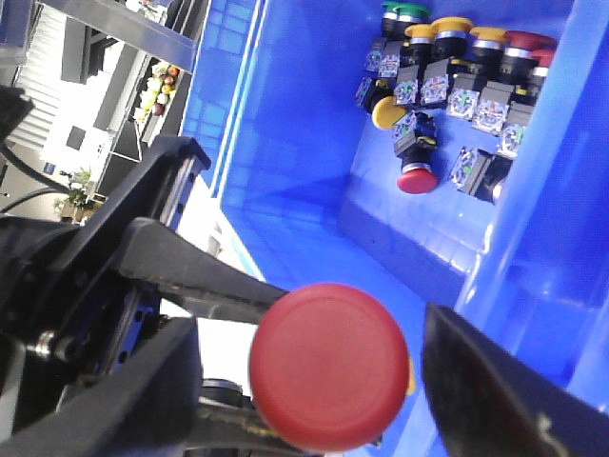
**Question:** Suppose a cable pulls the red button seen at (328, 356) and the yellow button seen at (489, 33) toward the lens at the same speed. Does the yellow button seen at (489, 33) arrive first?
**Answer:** No

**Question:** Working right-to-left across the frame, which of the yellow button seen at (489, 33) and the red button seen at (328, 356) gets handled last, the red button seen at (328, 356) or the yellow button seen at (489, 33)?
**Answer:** The red button

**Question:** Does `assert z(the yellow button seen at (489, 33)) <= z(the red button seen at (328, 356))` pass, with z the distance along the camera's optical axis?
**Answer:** No

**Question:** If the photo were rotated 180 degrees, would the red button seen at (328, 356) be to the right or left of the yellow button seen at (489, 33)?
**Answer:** Right

